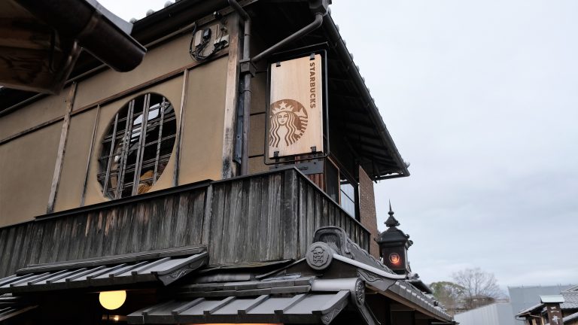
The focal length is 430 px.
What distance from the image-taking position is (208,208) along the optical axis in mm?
6969

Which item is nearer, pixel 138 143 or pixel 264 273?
pixel 264 273

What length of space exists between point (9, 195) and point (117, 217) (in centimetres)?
531

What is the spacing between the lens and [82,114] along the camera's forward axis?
10.5 metres

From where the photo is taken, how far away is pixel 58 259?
8.77 m

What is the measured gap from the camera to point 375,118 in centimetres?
1175

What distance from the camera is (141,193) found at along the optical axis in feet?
26.8

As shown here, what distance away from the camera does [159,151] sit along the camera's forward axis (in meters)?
8.66

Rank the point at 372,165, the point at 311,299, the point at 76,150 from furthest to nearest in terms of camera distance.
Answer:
the point at 372,165 > the point at 76,150 > the point at 311,299

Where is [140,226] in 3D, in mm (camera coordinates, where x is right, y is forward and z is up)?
(-2670, 7727, -1142)

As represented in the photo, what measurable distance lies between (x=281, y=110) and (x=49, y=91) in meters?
4.79

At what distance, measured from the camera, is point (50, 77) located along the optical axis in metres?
3.09

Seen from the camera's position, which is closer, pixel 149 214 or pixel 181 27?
pixel 149 214

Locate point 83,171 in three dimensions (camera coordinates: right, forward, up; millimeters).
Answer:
(-4630, 9711, -212)

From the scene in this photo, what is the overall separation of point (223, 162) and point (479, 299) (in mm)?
75541

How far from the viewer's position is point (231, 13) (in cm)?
852

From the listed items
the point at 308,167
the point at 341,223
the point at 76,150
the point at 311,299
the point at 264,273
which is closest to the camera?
the point at 311,299

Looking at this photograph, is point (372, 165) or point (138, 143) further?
point (372, 165)

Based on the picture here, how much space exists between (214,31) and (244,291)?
17.4ft

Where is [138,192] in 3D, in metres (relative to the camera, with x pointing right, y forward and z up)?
(-3.05, 8.70, -0.62)

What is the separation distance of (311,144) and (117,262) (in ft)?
12.8

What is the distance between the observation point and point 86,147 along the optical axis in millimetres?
9984

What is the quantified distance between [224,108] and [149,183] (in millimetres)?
2486
